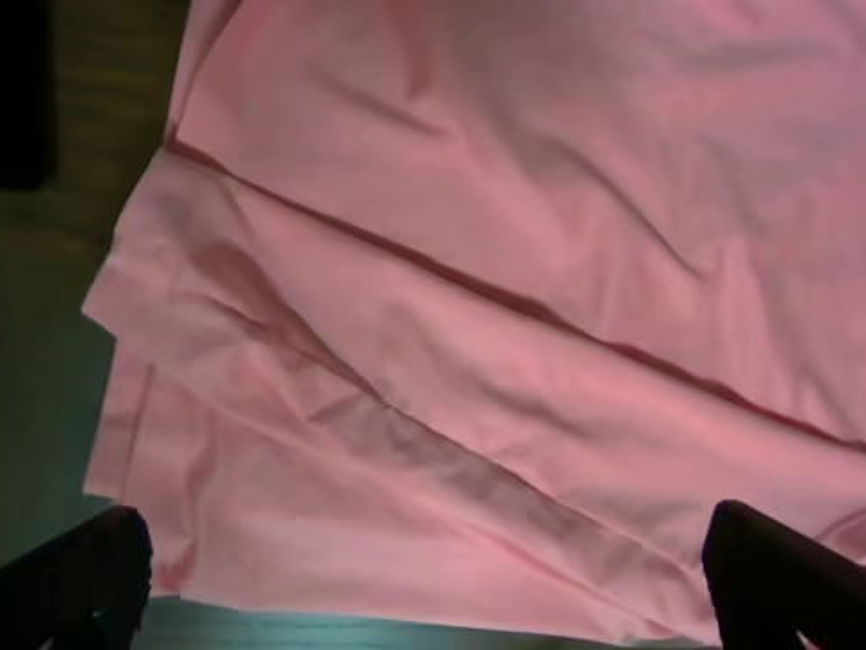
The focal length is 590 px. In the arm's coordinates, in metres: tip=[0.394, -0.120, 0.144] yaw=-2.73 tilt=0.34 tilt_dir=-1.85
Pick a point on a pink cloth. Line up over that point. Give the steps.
Pink cloth: at (542, 289)
Where the gripper would land: (335, 339)
Error right in the image ~ 0.088 m
Error up in the image ~ 0.018 m
Image right, in the arm's axes = (cos(yaw), sin(yaw)) = (cos(-2.73), sin(-2.73)) = (-0.916, -0.400)
Image up, in the arm's axes = (-sin(yaw), cos(yaw)) = (0.400, -0.916)
Move = error right * image right + error up * image up = 0.088 * (-0.916, -0.400) + 0.018 * (0.400, -0.916) = (-0.073, -0.052) m
New position = tip + move = (0.394, -0.120) + (-0.073, -0.052) = (0.321, -0.172) m
Length of the move = sqrt((-0.073)**2 + (-0.052)**2) = 0.090 m
Lined up to begin with (within 0.02 m)? 0.090 >= 0.02, so no
